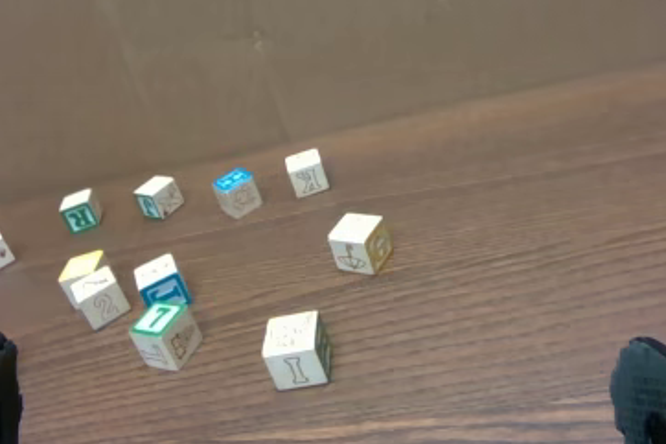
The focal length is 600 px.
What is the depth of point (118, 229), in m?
0.591
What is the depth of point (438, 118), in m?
0.608
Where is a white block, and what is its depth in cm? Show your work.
Location: (295, 349)
Edge pixels: (290, 316), (302, 385)
Size in pixels = √((302 − 290)² + (385 − 316)²) = 70 px
Actual size ≈ 3.8 cm
Distance = focal length × actual size / size in pixels = 600 × 3.8 / 70 = 32.6 cm
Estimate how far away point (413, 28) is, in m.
0.597
